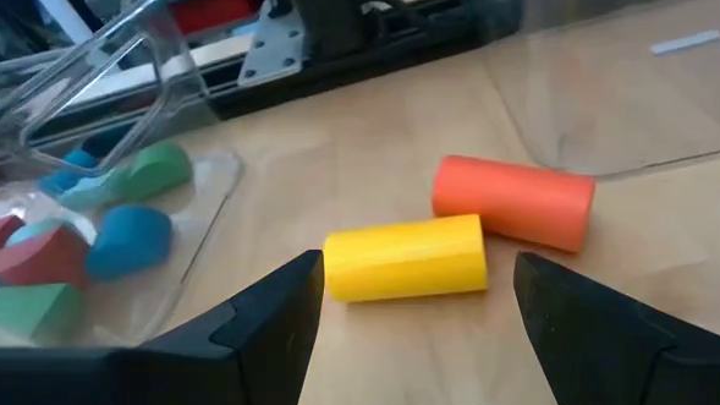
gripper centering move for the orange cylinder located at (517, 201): Right by 0.04m / up by 0.00m
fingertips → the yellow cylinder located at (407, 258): 0.04m
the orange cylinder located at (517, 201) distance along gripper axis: 0.05m
